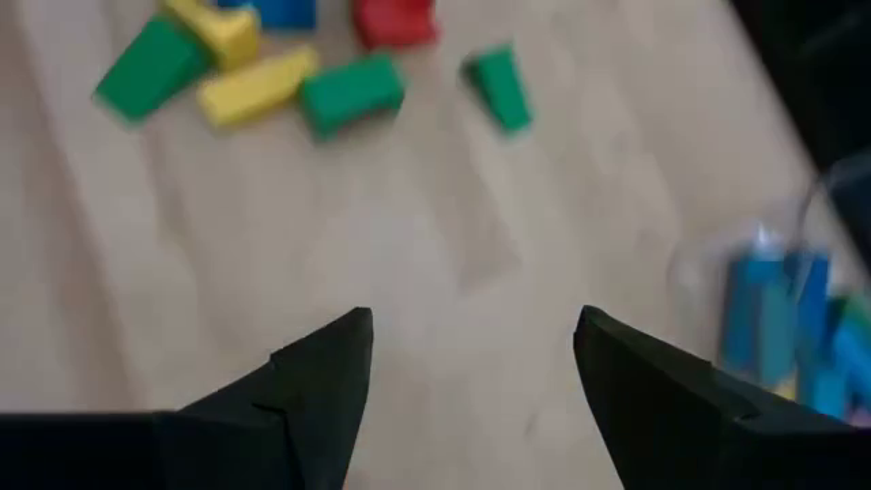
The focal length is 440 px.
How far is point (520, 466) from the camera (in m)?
0.27
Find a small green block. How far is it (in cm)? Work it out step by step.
Location: (491, 67)
Endpoints: (485, 52), (515, 131)
Size in pixels = sqrt((515 - 485)**2 + (131 - 52)**2) = 85 px
Real size ~ 5.8 cm
Distance from the camera = focal length * real size / size in pixels = 440 * 5.8 / 85 = 30.0 cm
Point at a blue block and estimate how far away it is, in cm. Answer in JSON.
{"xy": [754, 271], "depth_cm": 32.7}
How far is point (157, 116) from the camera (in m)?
0.26
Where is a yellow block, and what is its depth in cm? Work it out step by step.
Location: (237, 95)
Endpoints: (202, 108), (315, 68)
Size in pixels = sqrt((315 - 202)**2 + (108 - 68)**2) = 120 px
Real size ~ 7.1 cm
Distance from the camera = focal length * real size / size in pixels = 440 * 7.1 / 120 = 26.0 cm
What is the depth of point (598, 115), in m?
0.34
